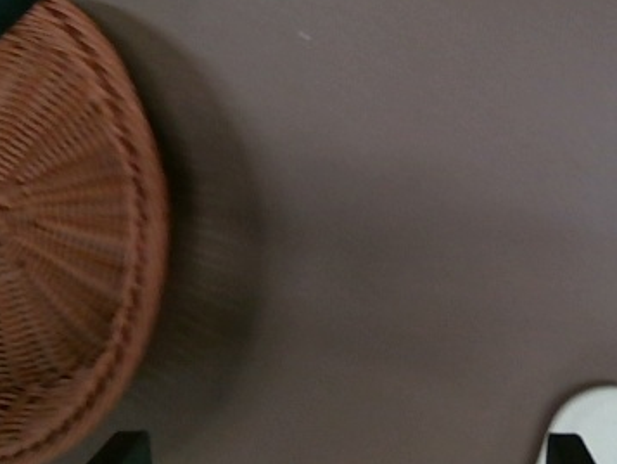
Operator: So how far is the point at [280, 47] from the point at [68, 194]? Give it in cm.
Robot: 15.1cm
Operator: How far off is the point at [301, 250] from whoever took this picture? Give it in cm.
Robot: 37.9cm
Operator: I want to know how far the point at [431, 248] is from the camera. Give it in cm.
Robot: 35.2cm
